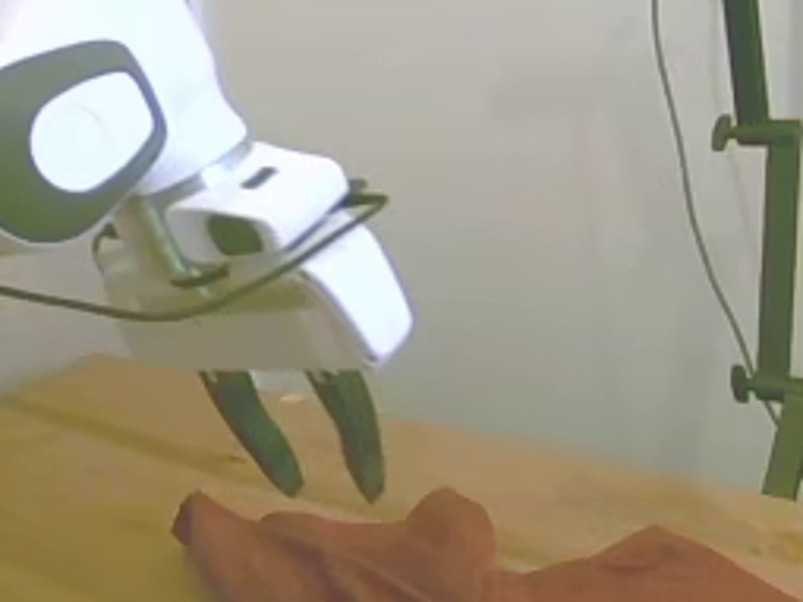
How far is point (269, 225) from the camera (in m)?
0.625
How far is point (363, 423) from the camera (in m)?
0.720
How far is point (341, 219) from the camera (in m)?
0.651
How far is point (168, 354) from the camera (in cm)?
76.5
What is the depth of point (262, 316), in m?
0.690
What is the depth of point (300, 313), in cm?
66.9
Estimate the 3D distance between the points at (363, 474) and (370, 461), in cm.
0.9
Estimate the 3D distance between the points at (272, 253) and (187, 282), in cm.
7.0
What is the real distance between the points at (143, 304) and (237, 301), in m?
0.084
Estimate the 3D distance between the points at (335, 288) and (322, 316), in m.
0.030
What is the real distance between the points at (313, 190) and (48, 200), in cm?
13.9
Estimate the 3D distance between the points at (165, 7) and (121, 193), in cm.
10.4
